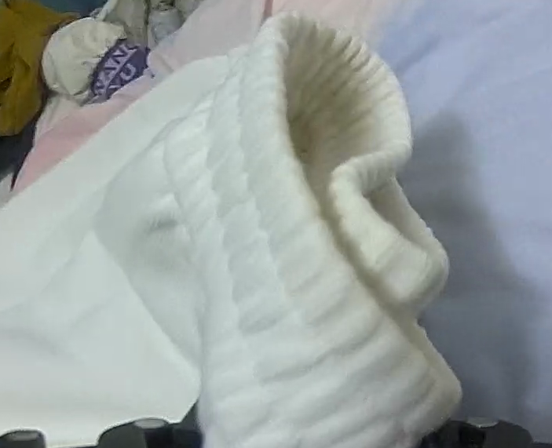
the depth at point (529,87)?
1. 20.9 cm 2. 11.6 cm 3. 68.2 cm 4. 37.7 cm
1. 20.9 cm
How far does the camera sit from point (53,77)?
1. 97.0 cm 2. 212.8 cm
1. 97.0 cm
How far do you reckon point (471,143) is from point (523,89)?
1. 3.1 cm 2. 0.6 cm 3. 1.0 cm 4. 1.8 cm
1. 3.1 cm
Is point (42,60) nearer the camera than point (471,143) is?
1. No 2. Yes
1. No
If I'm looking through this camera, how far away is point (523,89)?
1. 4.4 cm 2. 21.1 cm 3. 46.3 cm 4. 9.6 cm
2. 21.1 cm
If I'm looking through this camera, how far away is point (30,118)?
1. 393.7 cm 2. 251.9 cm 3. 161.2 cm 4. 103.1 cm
4. 103.1 cm
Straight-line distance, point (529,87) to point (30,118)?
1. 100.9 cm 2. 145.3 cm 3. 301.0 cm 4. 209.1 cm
1. 100.9 cm
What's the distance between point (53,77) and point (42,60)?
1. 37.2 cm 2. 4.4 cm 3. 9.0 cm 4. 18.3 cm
2. 4.4 cm
